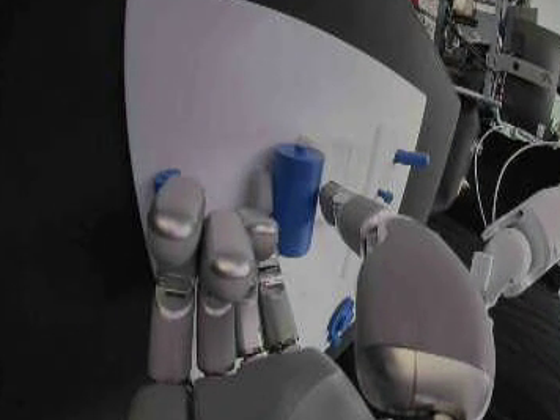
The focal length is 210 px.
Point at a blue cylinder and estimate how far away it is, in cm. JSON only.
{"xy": [298, 169], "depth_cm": 12.8}
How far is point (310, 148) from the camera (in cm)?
14.6
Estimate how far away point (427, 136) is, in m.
0.367
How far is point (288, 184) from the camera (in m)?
0.134
